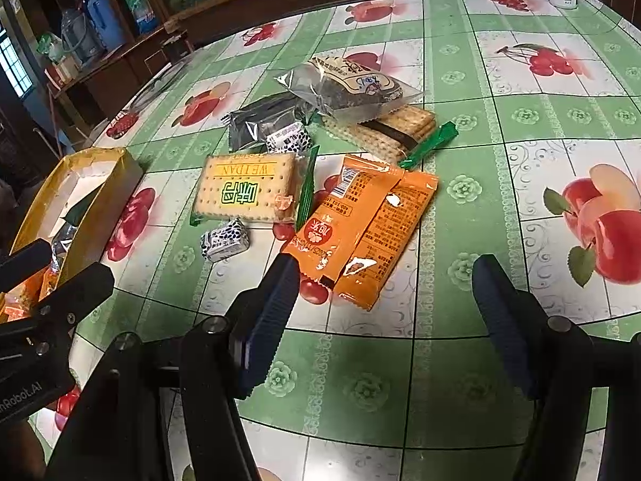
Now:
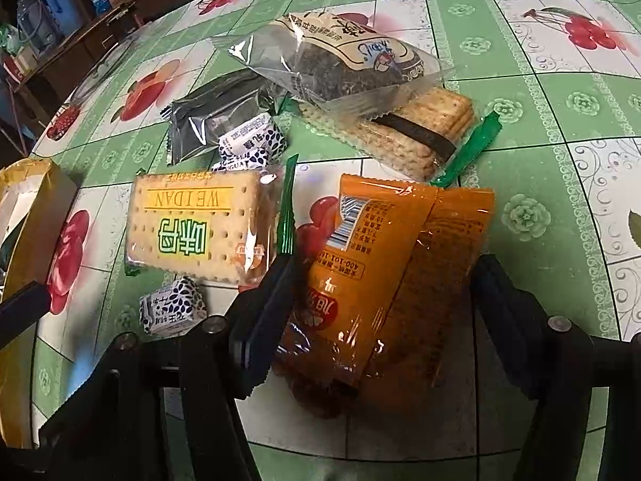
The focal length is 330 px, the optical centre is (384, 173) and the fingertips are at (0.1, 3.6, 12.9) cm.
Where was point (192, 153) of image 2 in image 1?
[247, 145]
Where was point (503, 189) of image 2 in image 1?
[452, 172]
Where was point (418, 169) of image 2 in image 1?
[393, 157]
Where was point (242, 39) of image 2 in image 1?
[285, 72]
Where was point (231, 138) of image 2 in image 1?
[275, 137]
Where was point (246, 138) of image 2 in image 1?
[285, 136]
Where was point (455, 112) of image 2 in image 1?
[421, 122]
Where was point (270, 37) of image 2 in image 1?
[304, 71]
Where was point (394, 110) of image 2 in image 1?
[378, 118]
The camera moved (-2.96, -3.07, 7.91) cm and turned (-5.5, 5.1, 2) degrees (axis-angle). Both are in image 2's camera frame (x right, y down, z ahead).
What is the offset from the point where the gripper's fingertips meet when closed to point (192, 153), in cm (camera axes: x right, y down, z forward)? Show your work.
In image 1: (247, 145)
Lens distortion: significant, but it mostly cancels in the depth
Corrected for the turn = (247, 145) rotated by (5.5, -5.1, -2) degrees = (208, 116)
Parallax in y = 116 − 153 = -37 px
Pixels from centre = 116 − 173 = -57 px
Depth = (focal length × move down − pixels from centre × move ahead) / parallax = (330 × (-3.07) − (-57) × 7.91) / (-37) = (-1013.1 − (-450.87)) / (-37) = -562.23 / (-37) = 15.2 cm
Right of the camera ≈ -10.1 cm
Down from the camera ≈ -1.1 cm
Offset = (right, down, depth) − fingertips = (-10.1, -1.1, 15.2) − (0.1, 3.6, 12.9) = (-10.2, -4.7, 2.3) cm
Between the fingers? no
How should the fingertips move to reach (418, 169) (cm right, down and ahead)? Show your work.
In image 1: (393, 157)
Lens distortion: small
Corrected for the turn = (393, 157) rotated by (5.5, -5.1, -2) degrees = (362, 125)
Parallax in x = 362 − 418 = -56 px
Pixels from centre = 362 − 384 = -22 px
Depth = (focal length × move right − pixels from centre × move ahead) / parallax = (330 × (-2.96) − (-22) × 7.91) / (-56) = (-976.8 − (-174.02)) / (-56) = -802.78 / (-56) = 14.3 cm
Right of the camera = (x − centre x) × depth / focal length = (418 − 384) × 14.3 / 330 = 1.5 cm
Down from the camera = (y − centre y) × depth / focal length = (169 − 173) × 14.3 / 330 = -0.2 cm
Offset = (right, down, depth) − fingertips = (1.5, -0.2, 14.3) − (0.1, 3.6, 12.9) = (1.4, -3.8, 1.4) cm
Between the fingers? no
